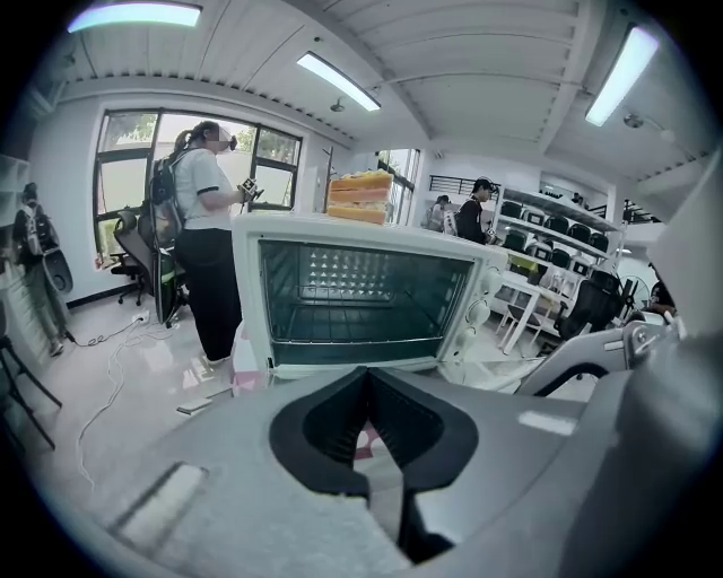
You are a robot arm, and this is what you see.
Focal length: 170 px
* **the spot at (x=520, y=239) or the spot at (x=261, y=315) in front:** the spot at (x=261, y=315)
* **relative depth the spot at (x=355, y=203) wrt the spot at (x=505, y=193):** -155.7 cm
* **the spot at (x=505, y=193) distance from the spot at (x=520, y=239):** 67.5 cm
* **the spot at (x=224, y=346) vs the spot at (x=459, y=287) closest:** the spot at (x=459, y=287)
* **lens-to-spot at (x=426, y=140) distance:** 249.1 cm
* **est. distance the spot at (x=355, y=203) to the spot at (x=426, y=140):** 361.3 cm
